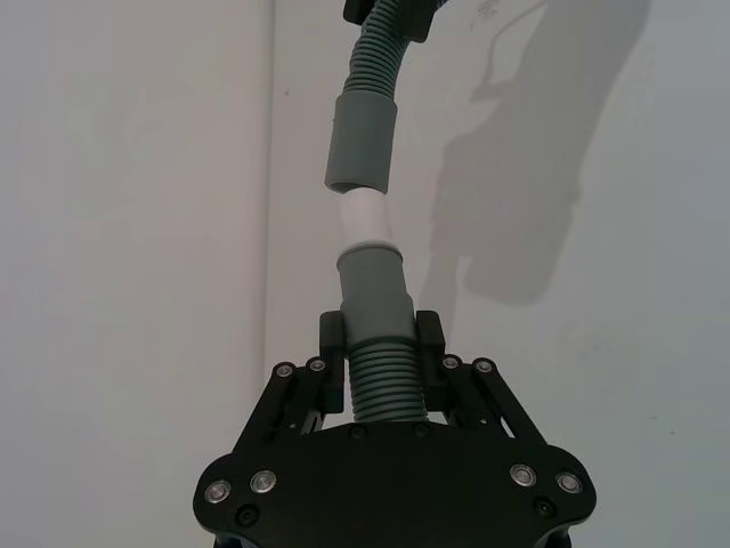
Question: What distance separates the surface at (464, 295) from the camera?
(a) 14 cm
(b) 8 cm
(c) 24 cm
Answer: c

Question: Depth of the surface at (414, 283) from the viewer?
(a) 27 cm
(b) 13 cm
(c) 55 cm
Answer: a

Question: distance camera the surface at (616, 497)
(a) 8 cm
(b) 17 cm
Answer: b

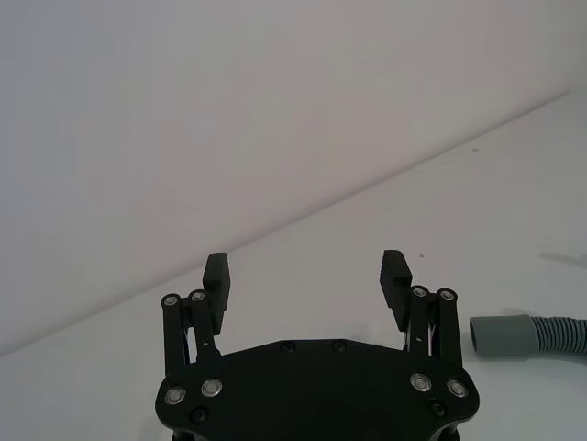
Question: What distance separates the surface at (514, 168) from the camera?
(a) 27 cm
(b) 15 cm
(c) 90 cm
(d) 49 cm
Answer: d

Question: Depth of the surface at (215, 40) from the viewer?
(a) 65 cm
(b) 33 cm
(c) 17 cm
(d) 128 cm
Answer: b

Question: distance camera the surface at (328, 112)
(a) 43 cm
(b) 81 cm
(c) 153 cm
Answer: a

